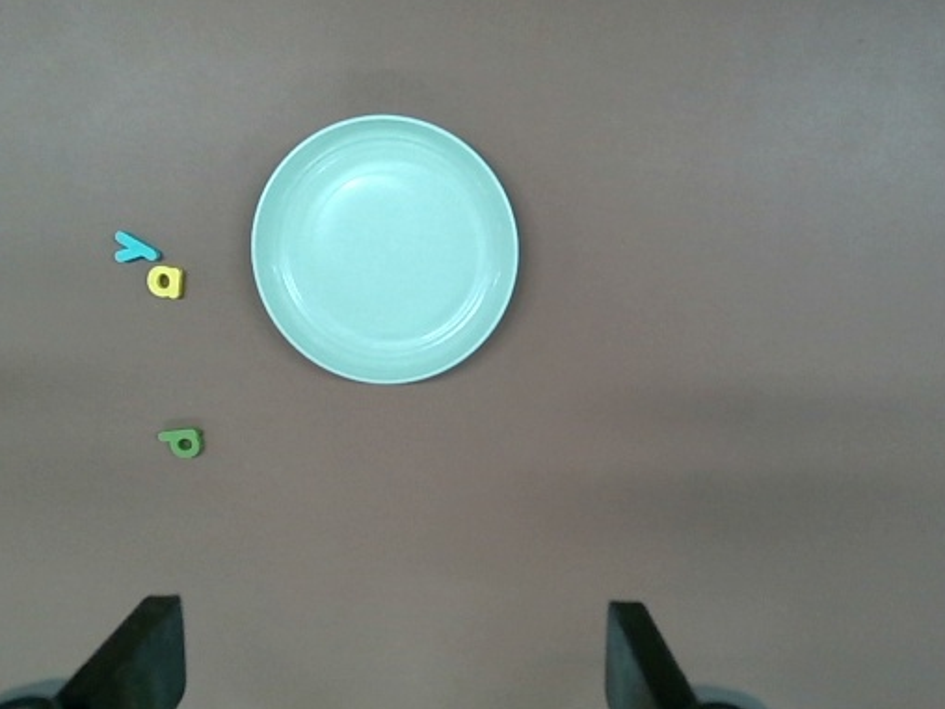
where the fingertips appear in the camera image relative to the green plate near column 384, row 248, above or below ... below
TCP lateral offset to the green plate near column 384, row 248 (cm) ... left: 4
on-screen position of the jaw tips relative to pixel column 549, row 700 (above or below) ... above
